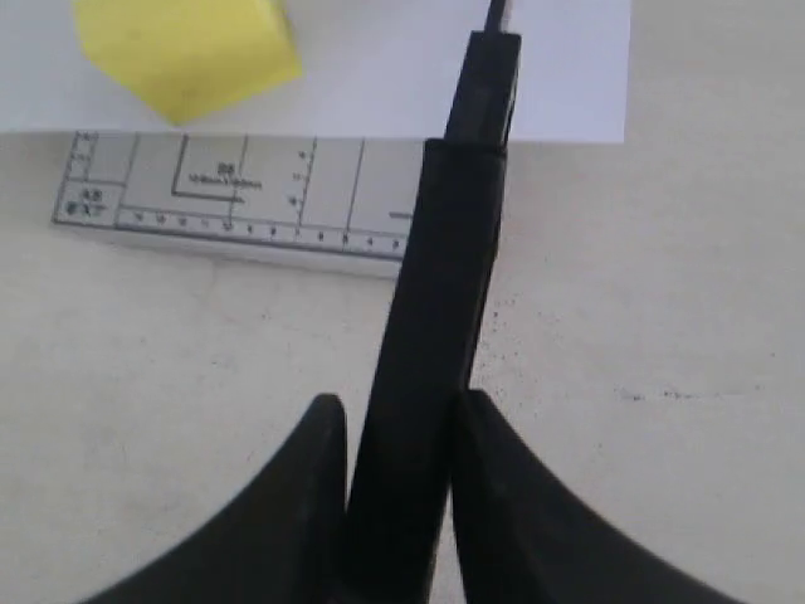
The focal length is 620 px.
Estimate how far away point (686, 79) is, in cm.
25.8
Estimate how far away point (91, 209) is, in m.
0.260
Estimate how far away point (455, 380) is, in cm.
10.9
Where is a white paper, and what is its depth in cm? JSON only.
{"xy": [381, 59], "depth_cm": 24.7}
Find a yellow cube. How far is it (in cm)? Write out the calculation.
Pixel: (191, 57)
Opposite edges: (92, 61), (298, 61)
Apparent size = 298 - 92 = 206 px
Actual size ≈ 7.3 cm
Distance = focal length × actual size / apparent size = 620 × 7.3 / 206 = 22.0 cm
